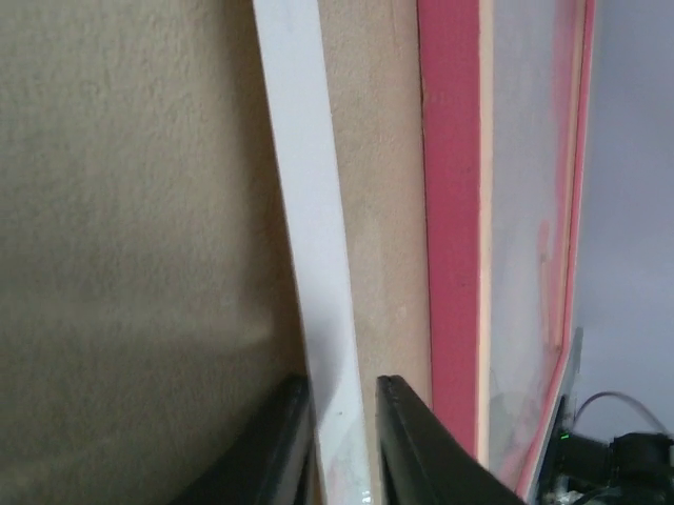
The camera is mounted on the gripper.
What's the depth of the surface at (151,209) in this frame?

6.4 centimetres

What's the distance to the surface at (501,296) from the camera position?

25.5 centimetres

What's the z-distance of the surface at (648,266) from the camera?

74.1 centimetres

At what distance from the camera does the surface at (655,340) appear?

77.8 centimetres

